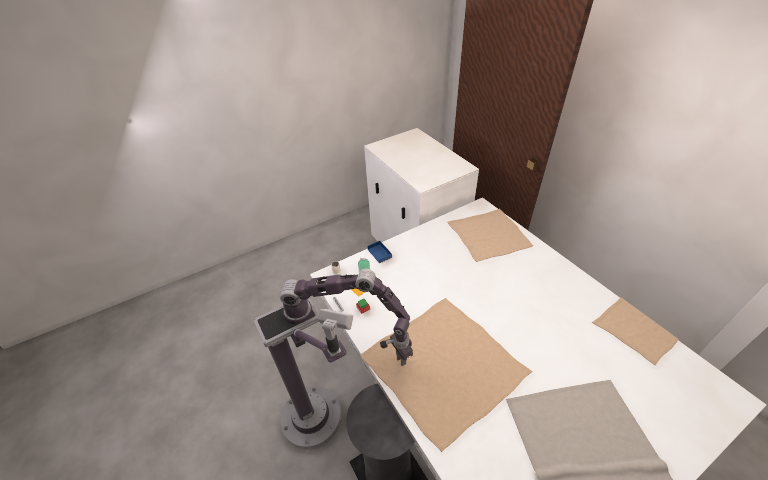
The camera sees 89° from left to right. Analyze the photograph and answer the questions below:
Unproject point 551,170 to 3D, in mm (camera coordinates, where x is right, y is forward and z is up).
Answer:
(1256, 2916, 521)

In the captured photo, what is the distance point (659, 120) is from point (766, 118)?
0.453 meters

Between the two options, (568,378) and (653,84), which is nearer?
(568,378)

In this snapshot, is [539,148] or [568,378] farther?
[539,148]

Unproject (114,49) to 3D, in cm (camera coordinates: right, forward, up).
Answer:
(-150.7, 217.6, 106.5)

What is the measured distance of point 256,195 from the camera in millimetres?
3178

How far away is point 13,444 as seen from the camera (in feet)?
7.623

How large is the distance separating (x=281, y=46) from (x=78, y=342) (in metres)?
2.571

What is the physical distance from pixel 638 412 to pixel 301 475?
1700 millimetres

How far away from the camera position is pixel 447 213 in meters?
2.587

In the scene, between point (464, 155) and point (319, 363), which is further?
point (464, 155)

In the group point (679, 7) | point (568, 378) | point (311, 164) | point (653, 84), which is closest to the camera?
point (568, 378)

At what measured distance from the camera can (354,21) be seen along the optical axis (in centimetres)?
278.7

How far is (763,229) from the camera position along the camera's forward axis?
1.927 m

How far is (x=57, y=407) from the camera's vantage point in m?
2.481

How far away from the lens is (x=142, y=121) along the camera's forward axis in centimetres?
244.9

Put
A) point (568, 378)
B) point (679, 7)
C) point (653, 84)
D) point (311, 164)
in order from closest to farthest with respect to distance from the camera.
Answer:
point (568, 378) < point (679, 7) < point (653, 84) < point (311, 164)

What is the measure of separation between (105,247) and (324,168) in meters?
1.726

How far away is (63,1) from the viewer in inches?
77.29

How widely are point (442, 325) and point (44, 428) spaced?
2523 millimetres

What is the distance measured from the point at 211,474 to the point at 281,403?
505mm

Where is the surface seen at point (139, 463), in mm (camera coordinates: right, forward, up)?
(-1395, 2219, -1275)

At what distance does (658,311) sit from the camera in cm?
259.8
